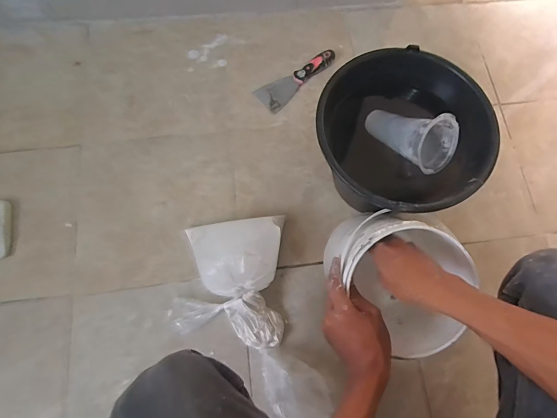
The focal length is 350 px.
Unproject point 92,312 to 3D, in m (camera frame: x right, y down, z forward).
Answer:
(-0.318, 0.178, 0.629)

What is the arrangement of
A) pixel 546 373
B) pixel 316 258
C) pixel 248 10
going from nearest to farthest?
pixel 546 373, pixel 316 258, pixel 248 10

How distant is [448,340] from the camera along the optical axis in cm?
45.5

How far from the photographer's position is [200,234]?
2.090ft

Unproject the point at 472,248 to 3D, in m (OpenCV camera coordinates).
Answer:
(0.370, 0.075, 0.649)

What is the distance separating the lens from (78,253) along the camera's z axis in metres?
0.66

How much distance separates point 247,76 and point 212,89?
8.1 centimetres

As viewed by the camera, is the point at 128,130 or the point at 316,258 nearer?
the point at 316,258

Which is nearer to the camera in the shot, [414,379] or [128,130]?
[414,379]

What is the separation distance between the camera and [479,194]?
2.220 feet

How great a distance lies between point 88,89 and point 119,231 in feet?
1.07

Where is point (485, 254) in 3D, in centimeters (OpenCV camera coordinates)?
(39.2, 8.7, 64.4)

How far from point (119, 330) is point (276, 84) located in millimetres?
562

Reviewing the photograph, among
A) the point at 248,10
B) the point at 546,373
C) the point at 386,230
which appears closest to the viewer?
the point at 546,373

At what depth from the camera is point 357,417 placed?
1.161 ft

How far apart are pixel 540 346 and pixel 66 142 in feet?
2.71

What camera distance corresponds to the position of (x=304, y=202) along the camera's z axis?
2.235ft

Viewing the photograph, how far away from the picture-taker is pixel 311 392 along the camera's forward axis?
1.819 ft

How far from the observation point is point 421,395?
0.58 m

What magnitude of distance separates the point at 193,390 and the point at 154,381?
0.04m

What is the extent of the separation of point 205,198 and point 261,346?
295 millimetres

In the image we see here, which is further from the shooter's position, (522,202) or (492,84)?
(492,84)

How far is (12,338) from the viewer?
1.939ft
